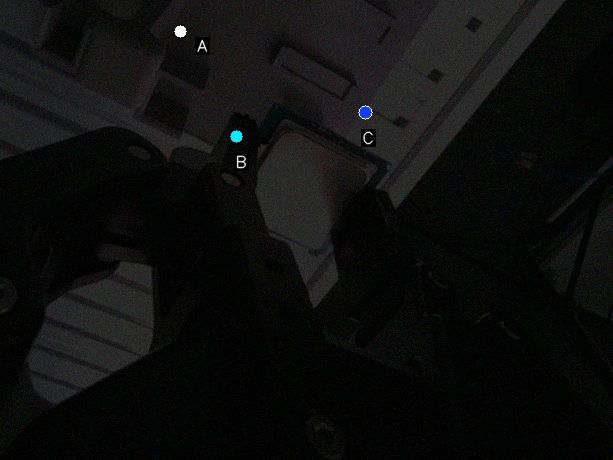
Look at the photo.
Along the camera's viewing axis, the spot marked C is 382 mm out.
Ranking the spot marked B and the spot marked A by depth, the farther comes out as the spot marked A.
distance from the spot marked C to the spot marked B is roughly 258 mm
